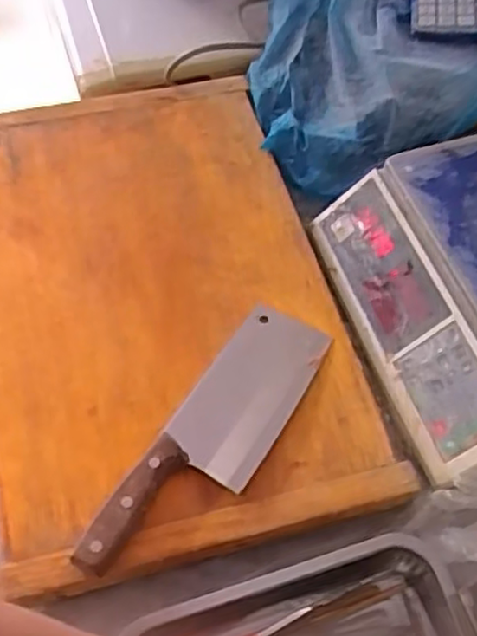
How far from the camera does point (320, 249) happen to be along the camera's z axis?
0.79 m

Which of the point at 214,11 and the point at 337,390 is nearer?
the point at 337,390

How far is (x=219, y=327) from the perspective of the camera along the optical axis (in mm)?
700

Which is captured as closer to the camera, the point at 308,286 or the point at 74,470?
the point at 74,470

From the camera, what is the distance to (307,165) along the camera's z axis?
81.3 centimetres

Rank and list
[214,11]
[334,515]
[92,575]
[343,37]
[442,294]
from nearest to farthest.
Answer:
[92,575], [334,515], [442,294], [343,37], [214,11]

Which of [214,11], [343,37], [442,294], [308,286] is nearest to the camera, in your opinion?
[442,294]

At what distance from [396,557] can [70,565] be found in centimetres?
27.4

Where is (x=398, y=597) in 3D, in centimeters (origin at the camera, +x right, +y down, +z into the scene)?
(14.4, 25.2, 60.1)

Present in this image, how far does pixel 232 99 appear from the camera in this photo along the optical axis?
35.67 inches

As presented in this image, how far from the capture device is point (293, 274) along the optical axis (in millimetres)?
739

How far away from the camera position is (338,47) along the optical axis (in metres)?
0.81

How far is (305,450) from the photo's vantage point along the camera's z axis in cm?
61.8

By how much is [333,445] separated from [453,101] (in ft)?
1.32

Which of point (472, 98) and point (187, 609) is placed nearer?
point (187, 609)

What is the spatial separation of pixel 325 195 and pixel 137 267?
247 mm

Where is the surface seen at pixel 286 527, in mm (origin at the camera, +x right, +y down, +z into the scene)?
(41, 182, 585)

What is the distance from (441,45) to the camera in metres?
0.78

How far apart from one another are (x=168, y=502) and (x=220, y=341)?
176 millimetres

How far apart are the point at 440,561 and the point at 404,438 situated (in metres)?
0.13

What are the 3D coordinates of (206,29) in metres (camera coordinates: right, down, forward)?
(-0.050, -0.453, 1.096)

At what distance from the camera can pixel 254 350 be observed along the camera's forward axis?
0.68 metres

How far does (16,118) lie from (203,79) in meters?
0.24
